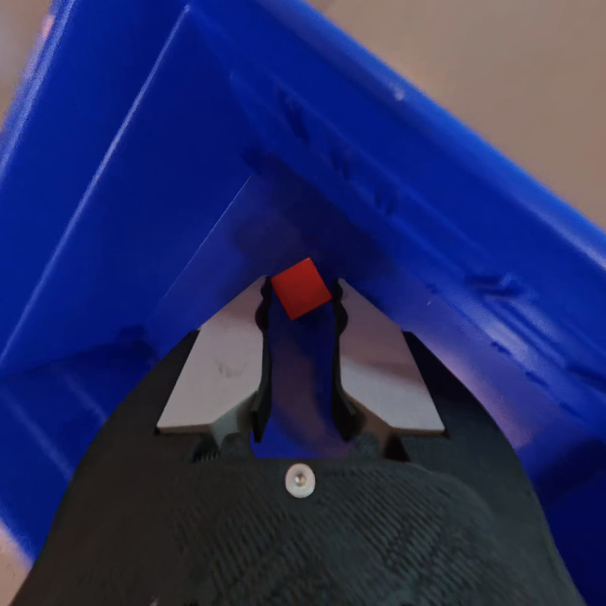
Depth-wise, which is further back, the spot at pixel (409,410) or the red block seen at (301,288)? The red block seen at (301,288) sits farther back.
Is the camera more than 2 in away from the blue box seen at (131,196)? Yes
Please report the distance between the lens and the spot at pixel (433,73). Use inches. Looks like 5.4 in.
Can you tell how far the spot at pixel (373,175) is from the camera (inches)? Approximately 3.3 in.
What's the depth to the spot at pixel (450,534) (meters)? The depth is 0.043 m.
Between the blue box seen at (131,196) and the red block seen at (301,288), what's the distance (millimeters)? About 90 mm, straight-line.
